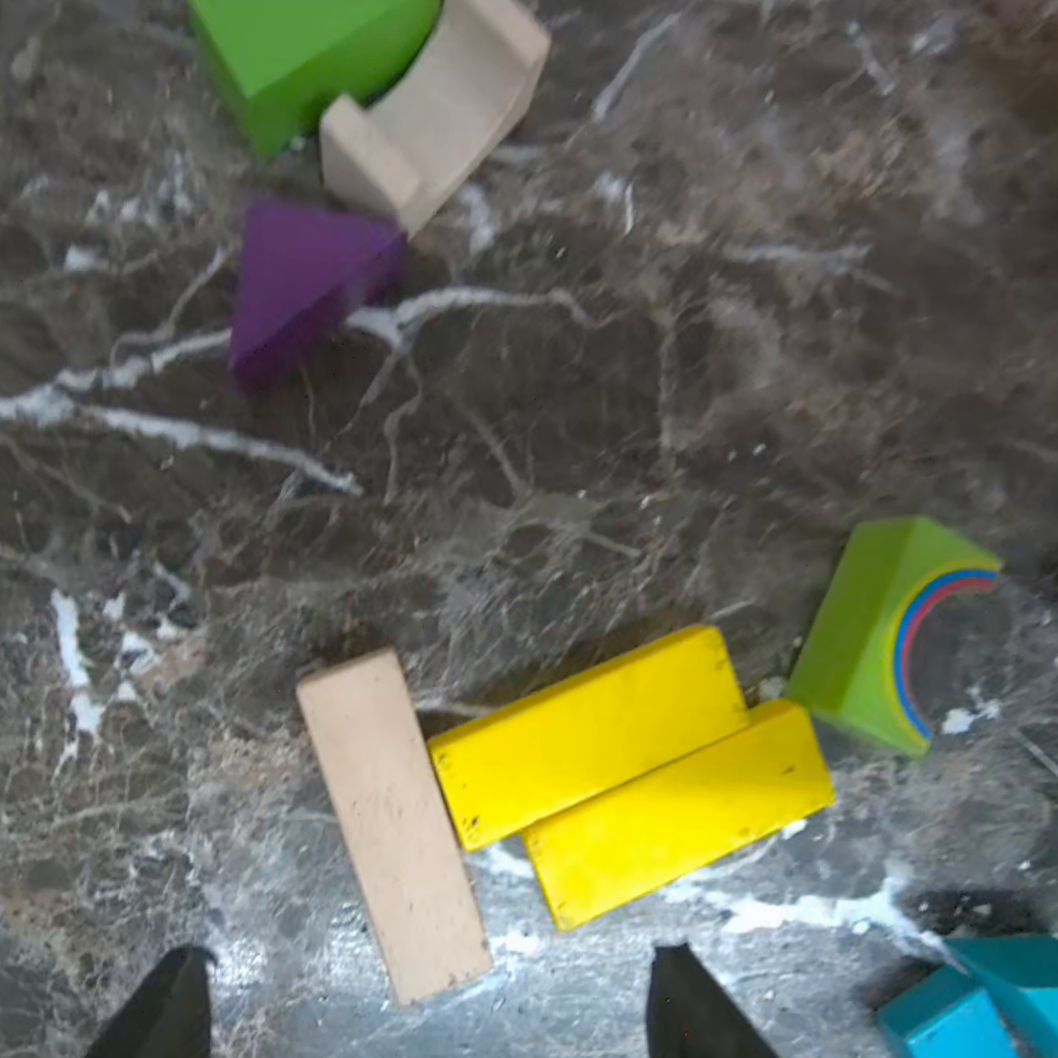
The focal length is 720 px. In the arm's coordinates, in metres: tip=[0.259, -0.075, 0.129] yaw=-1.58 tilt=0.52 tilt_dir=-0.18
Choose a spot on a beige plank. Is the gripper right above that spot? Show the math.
Beige plank: pixel (392, 824)
Spot straight below the gripper: (389, 790)
Error right in the image ≈ 0.001 m
Error up in the image ≈ -0.009 m
Image right, in the arm's axes = (cos(yaw), sin(yaw)) = (cos(-1.58), sin(-1.58)) = (-0.009, -1.000)
Image up, in the arm's axes = (-sin(yaw), cos(yaw)) = (1.000, -0.009)
Move = error right * image right + error up * image up = 0.001 * (-0.009, -1.000) + (-0.009) * (1.000, -0.009) = (-0.009, -0.001) m
Target = tip + move = (0.259, -0.075) + (-0.009, -0.001) = (0.250, -0.076) m
Length of the move = sqrt((-0.009)^2 + (-0.001)^2) = 0.009 m
Lined up (within 0.02 m)? 0.009 < 0.02, so yes
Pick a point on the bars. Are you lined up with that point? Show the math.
Bars: pixel (585, 735)
Spot straight below the gripper: (389, 790)
Error right in the image ≈ 0.056 m
Error up in the image ≈ 0.014 m
Image right, in the arm's axes = (cos(yaw), sin(yaw)) = (cos(-1.58), sin(-1.58)) = (-0.009, -1.000)
Image up, in the arm's axes = (-sin(yaw), cos(yaw)) = (1.000, -0.009)
Move = error right * image right + error up * image up = 0.056 * (-0.009, -1.000) + 0.014 * (1.000, -0.009) = (0.013, -0.056) m
Target = tip + move = (0.259, -0.075) + (0.013, -0.056) = (0.272, -0.131) m
Length of the move = sqrt(0.013^2 + (-0.056)^2) = 0.057 m
Lined up (within 0.02 m)? 0.057 >= 0.02, so no
